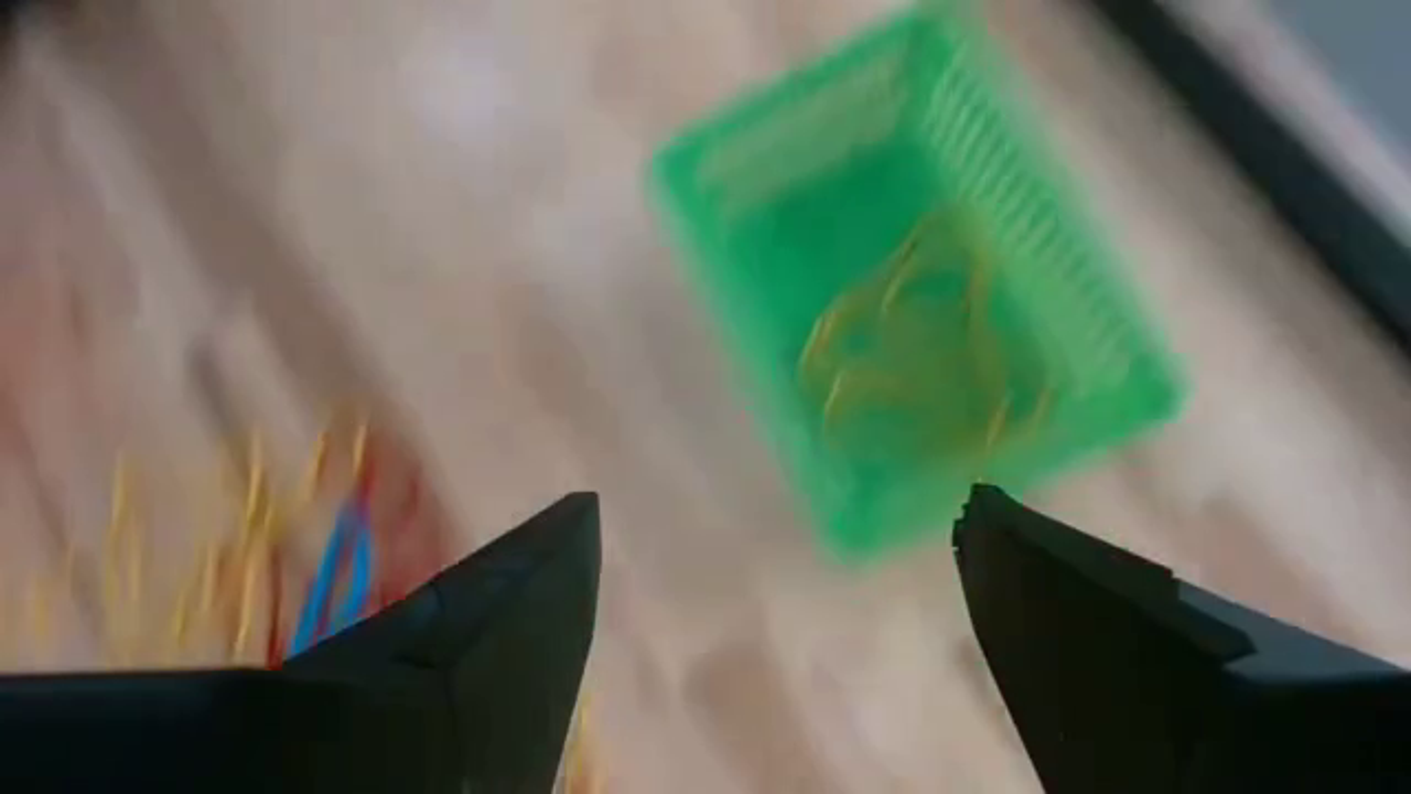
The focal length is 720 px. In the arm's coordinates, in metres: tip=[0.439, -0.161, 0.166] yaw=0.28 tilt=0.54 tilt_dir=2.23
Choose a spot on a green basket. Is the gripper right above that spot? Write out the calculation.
Green basket: at (878, 146)
Where the gripper would land: (834, 507)
Gap right in the image ≈ 0.017 m
Gap up in the image ≈ 0.138 m
Image right, in the arm's axes = (cos(yaw), sin(yaw)) = (cos(0.28), sin(0.28)) = (0.961, 0.276)
Image up, in the arm's axes = (-sin(yaw), cos(yaw)) = (-0.276, 0.961)
Move = gap right · image right + gap up · image up = 0.017 · (0.961, 0.276) + 0.138 · (-0.276, 0.961) = (-0.022, 0.137) m
New position = tip + move = (0.439, -0.161) + (-0.022, 0.137) = (0.417, -0.024) m
Length of the move = √((-0.022)² + 0.137²) = 0.139 m
Lined up (within 0.02 m)? 0.139 ≥ 0.02, so no
